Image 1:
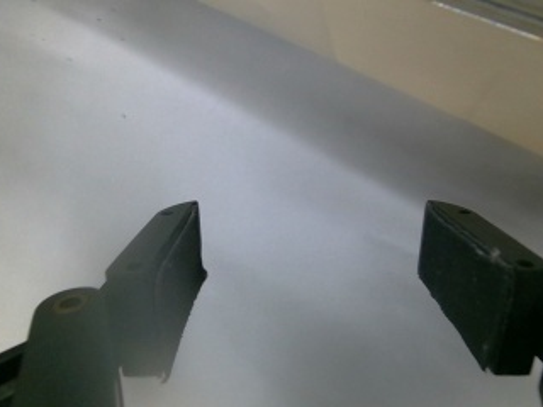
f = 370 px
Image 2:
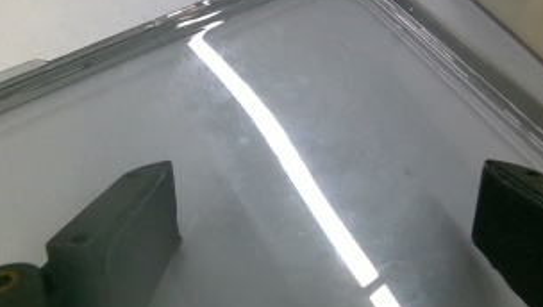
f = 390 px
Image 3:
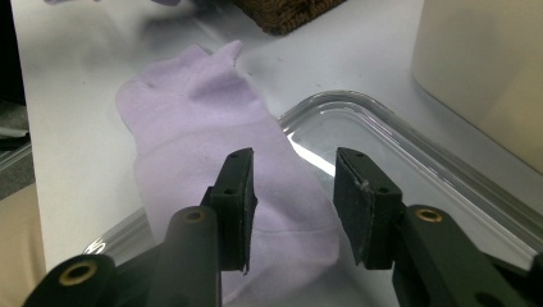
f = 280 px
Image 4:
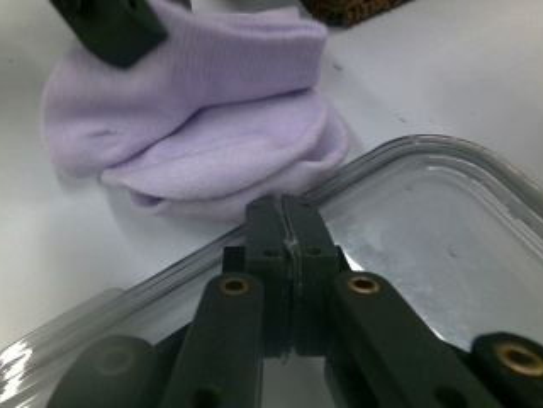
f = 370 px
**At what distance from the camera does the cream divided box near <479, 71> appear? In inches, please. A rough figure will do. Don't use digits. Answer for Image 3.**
four inches

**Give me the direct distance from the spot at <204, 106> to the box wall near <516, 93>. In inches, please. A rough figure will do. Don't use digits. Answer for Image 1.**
five inches

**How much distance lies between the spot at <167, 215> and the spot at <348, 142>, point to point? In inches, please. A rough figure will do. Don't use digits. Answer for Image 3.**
four inches

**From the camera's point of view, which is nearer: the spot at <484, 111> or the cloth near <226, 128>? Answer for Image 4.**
the cloth near <226, 128>

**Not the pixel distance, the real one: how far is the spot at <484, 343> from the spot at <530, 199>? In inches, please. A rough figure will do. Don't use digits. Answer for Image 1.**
three inches

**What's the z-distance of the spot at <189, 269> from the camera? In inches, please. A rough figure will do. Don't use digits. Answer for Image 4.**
five inches

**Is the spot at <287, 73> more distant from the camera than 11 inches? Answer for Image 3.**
no

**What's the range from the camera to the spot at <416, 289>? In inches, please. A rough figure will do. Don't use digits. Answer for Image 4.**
four inches

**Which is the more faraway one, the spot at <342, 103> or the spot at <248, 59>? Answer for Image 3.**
the spot at <248, 59>

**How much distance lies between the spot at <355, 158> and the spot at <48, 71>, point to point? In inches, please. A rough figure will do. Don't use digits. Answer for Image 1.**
seven inches

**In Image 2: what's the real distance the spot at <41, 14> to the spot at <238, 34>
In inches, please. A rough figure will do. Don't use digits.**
three inches

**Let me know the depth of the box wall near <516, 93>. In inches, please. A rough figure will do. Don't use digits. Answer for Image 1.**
four inches

